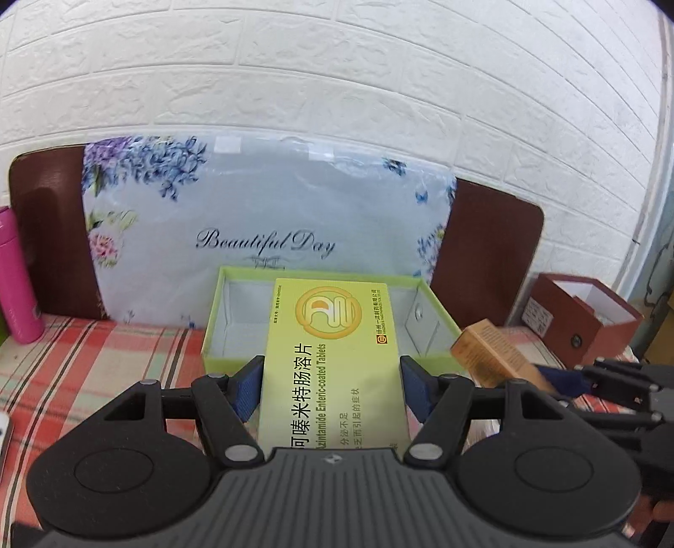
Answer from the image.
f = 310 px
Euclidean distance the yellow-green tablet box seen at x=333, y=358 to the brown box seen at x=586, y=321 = 50.6 cm
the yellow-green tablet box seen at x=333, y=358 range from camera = 13.6 cm
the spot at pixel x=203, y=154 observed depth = 30.6 cm
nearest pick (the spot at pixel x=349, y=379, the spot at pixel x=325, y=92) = the spot at pixel x=349, y=379
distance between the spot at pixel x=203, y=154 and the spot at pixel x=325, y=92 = 15.9 cm
